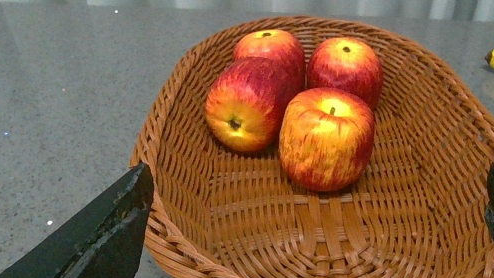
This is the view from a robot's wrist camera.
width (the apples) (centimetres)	6.3
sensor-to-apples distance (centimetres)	25.5
